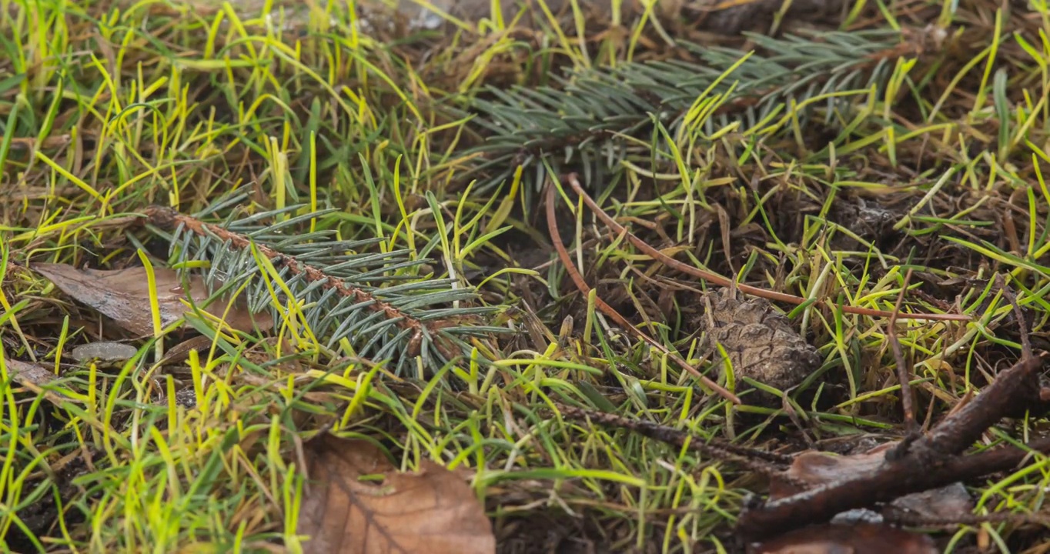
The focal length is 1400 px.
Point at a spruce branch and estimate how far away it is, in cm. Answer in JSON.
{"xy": [669, 100], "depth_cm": 39.0}
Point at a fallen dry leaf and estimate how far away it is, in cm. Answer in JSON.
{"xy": [135, 295], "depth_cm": 34.7}
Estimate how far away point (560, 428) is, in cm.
31.2
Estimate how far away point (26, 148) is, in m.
0.382
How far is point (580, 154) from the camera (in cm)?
39.0
